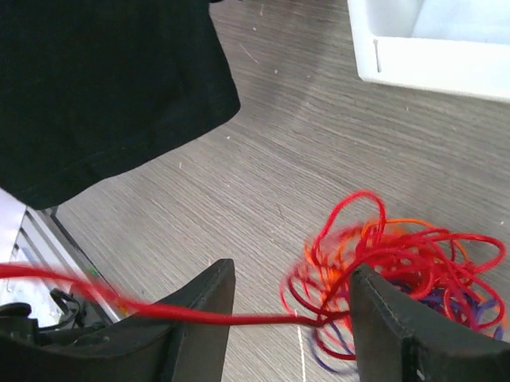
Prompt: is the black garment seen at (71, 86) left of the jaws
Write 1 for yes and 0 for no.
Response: 1

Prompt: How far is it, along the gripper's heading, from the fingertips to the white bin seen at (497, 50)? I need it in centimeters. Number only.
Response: 10.6

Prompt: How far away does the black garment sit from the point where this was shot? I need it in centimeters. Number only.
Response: 20.5

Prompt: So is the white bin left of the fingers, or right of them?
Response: right

